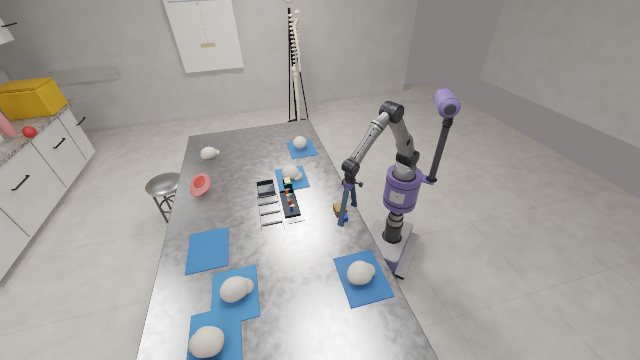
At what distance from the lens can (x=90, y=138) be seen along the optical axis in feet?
16.736

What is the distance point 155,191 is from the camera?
2.997 m

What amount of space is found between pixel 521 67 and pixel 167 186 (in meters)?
7.311

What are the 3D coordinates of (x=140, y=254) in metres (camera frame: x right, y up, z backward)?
(-1.958, -0.813, -2.970)

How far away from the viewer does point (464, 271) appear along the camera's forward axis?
2706 millimetres

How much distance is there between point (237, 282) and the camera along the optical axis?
1.600 m

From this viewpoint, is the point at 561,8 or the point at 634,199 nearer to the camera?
the point at 634,199

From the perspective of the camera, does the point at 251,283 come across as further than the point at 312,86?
No

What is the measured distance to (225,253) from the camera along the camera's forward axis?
1905 mm

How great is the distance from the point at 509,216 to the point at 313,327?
9.635 feet

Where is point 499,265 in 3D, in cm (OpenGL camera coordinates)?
(181.3, -86.3, -275.0)

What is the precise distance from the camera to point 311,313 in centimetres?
156.7

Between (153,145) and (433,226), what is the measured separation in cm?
473.4

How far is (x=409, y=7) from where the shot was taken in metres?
5.450

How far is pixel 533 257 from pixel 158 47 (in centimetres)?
624.3

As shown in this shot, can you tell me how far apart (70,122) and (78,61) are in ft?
4.277

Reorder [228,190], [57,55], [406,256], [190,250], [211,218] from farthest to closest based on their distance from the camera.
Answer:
[57,55] > [406,256] > [228,190] > [211,218] > [190,250]

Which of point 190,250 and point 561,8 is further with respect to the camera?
point 561,8

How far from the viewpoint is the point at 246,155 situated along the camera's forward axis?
114.82 inches

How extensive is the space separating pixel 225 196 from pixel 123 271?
149.2 cm

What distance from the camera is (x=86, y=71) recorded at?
466.2 cm

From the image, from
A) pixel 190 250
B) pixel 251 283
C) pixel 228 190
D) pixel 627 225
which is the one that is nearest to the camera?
pixel 251 283

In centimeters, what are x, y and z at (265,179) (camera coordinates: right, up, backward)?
(-51.6, 0.5, -257.5)
